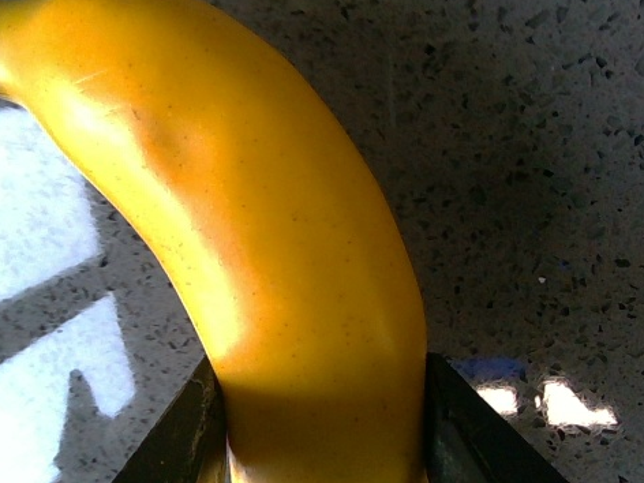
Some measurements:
<question>Would the spot at pixel (238,330) be farther from the viewpoint than the spot at pixel (4,393)?</question>
<answer>no</answer>
<question>Which is closest to the camera between the spot at pixel (620,340) and the spot at pixel (164,427)?</question>
<answer>the spot at pixel (164,427)</answer>
<question>Give me the depth of the spot at pixel (448,229). Measure in centimetres.</question>
<answer>11.7 centimeters</answer>
<question>depth of the spot at pixel (485,356)
Measure in centimetres.</question>
<answer>12.3 centimeters</answer>
